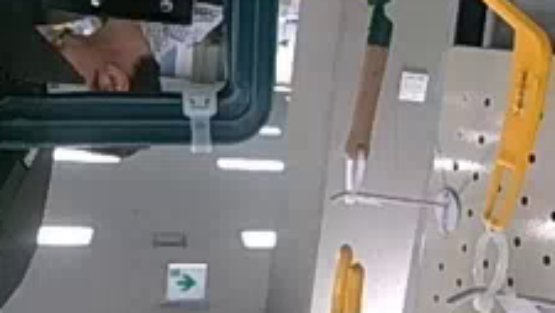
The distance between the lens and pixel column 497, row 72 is 15.1 inches.
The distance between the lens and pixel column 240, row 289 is 155.0 inches.
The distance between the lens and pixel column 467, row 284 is 16.3 inches.
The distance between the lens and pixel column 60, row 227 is 154.6 inches.
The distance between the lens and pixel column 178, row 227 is 159.7 inches.
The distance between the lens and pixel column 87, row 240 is 154.7 inches.
